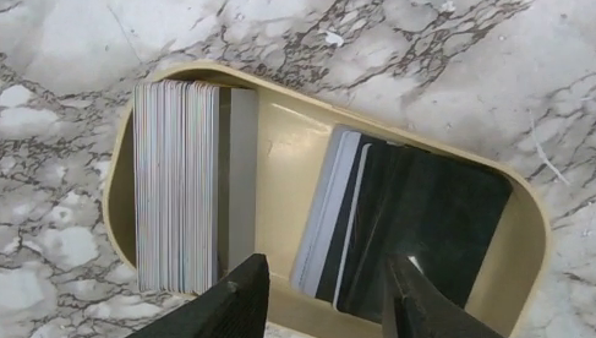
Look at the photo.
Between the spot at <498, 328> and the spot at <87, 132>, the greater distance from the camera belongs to the spot at <87, 132>.
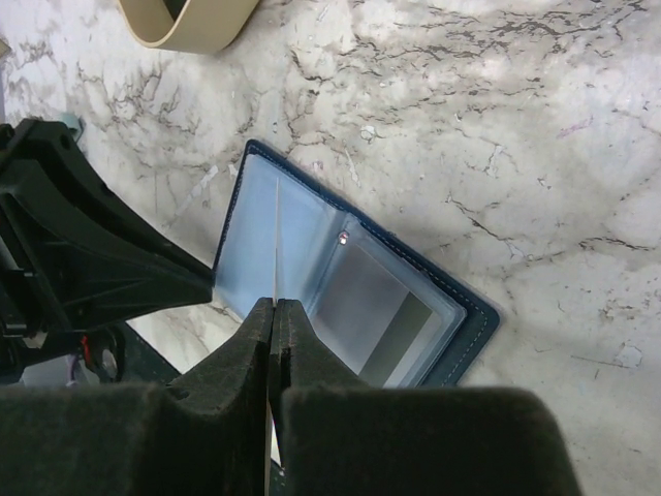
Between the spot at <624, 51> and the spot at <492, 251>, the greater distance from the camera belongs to the spot at <492, 251>.
